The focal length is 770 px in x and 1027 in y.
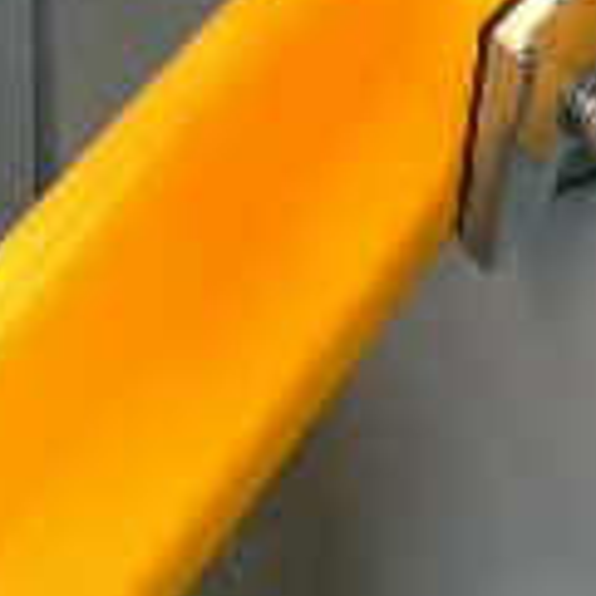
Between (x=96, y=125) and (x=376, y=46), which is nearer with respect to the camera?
(x=376, y=46)

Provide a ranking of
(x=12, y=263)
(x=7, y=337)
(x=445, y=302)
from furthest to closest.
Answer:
(x=445, y=302) → (x=12, y=263) → (x=7, y=337)

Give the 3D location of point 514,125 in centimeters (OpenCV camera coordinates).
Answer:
(3.5, -2.1, 12.2)

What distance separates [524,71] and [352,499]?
0.15 metres

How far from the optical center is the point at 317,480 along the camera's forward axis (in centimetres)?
25.2

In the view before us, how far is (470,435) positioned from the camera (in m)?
0.25

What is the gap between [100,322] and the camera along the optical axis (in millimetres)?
119

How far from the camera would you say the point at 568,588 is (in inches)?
9.05

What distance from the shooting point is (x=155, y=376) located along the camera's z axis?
12.3 centimetres

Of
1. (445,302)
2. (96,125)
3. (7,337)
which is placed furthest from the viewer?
(96,125)

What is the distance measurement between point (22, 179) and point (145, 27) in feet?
0.29

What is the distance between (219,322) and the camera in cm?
12.5

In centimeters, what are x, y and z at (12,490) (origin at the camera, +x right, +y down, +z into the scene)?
(-4.2, 2.1, 11.7)

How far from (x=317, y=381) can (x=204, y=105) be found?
0.04 metres

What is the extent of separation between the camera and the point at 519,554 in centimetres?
23.6

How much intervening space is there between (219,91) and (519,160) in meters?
0.05

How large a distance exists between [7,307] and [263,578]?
0.475 ft

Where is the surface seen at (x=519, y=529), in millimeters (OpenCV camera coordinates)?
(69, 54, 239)

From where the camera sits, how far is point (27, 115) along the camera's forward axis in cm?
31.5

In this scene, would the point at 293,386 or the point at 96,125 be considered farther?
the point at 96,125

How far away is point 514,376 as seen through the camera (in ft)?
0.86

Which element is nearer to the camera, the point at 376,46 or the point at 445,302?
the point at 376,46
